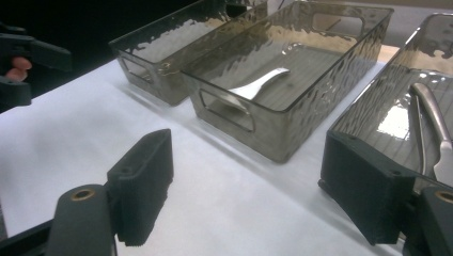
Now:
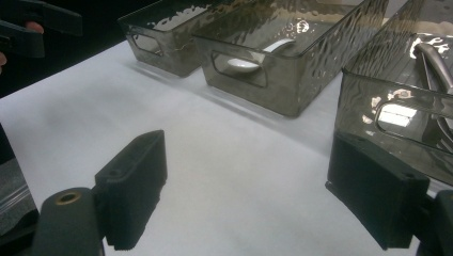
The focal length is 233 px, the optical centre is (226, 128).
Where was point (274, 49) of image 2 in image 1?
[266, 81]
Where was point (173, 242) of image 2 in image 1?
out of view
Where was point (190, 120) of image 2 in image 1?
[177, 158]
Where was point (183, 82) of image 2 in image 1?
[172, 112]
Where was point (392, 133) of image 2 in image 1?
hidden
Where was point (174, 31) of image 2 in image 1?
[163, 62]
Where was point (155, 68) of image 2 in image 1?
[147, 93]
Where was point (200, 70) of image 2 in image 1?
[189, 100]
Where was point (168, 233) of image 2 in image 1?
out of view
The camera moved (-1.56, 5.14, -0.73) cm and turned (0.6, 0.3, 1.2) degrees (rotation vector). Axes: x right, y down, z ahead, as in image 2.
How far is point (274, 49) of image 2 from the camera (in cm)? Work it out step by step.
In image 1: (266, 81)
Lens distortion: small
With the camera's turn undone = (266, 81) rotated by (-0.6, -0.3, -1.2) degrees = (264, 83)
Parallax in y = 83 - 49 = 34 px
Pixels from centre = 83 - 128 = -45 px
Depth = (focal length * move down - pixels from centre * move ahead) / parallax = (233 * 5.14 - (-45) * (-0.73)) / 34 = (1197.62 - 32.85) / 34 = 1164.77 / 34 = 34.3 cm
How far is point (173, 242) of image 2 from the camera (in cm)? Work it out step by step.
In image 1: out of view, so can't triangulate
Depth ≈ 18.5 cm
